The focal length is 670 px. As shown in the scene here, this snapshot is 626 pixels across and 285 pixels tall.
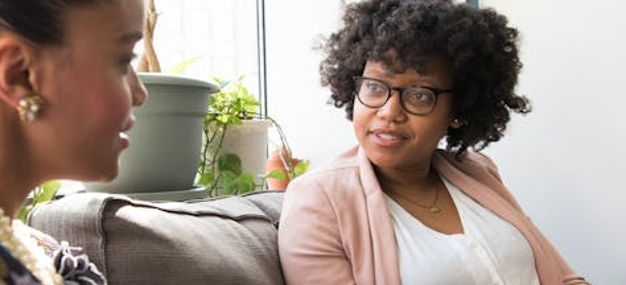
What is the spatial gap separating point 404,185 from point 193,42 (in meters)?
1.13

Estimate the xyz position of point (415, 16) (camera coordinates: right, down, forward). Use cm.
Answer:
(18, -23, 126)

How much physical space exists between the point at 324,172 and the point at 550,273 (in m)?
0.45

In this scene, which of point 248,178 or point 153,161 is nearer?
point 153,161

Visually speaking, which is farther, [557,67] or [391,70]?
[557,67]

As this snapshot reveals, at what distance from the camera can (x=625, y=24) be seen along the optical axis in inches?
70.2

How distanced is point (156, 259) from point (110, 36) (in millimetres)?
408

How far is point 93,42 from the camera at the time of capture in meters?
0.53

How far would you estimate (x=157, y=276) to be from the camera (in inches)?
33.8

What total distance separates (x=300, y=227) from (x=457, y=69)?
1.44 ft

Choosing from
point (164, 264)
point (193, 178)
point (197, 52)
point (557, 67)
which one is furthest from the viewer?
point (197, 52)

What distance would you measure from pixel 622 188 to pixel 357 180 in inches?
36.7

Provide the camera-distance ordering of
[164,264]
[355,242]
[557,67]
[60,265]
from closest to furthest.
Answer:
[60,265]
[164,264]
[355,242]
[557,67]

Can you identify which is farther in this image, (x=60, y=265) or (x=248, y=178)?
(x=248, y=178)

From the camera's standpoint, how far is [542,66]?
1899mm

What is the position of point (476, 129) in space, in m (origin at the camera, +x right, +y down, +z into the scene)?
(0.32, -0.02, 1.39)

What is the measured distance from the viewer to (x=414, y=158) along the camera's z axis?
50.2 inches

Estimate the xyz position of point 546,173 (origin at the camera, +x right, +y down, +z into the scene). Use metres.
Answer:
(0.64, 0.09, 1.93)

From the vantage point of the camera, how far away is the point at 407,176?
1.34 m

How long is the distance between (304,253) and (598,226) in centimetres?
109

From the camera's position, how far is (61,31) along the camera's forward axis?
1.68 ft

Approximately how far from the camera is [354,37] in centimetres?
136

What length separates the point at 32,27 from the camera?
0.50 m
